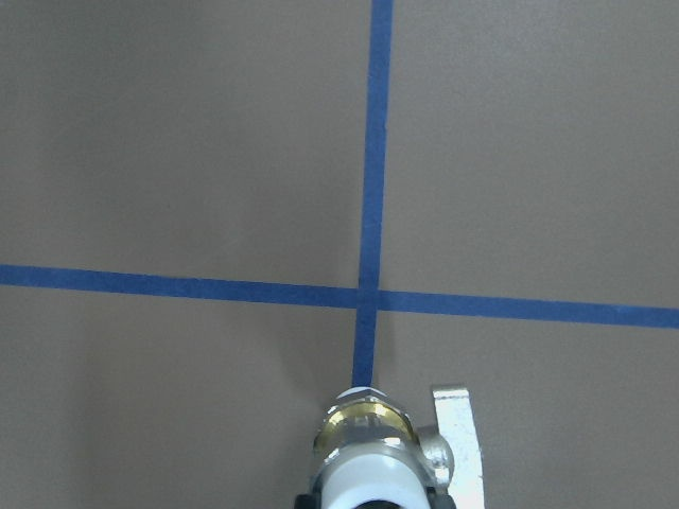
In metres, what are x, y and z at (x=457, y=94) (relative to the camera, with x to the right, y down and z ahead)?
(0.057, -0.078, 0.237)

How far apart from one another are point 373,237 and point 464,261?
0.151 ft

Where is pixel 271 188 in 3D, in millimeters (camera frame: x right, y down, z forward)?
(-33, -33, 240)

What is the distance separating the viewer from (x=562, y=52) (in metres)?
0.24

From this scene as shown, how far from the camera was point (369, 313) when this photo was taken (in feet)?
0.80

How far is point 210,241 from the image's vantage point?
0.792ft

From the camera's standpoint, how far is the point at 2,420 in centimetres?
24.8

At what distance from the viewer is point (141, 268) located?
242mm

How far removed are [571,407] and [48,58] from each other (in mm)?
309

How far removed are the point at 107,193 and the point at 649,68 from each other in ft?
0.88

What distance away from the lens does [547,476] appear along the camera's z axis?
0.822 ft

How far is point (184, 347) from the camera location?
0.24m

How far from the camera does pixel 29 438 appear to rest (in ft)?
0.81

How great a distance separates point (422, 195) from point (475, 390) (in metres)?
0.10

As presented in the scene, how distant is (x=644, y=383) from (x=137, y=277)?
0.849 feet

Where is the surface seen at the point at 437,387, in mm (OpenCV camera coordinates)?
(46, 61, 229)

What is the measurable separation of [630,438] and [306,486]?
167mm

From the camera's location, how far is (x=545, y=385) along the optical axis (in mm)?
247
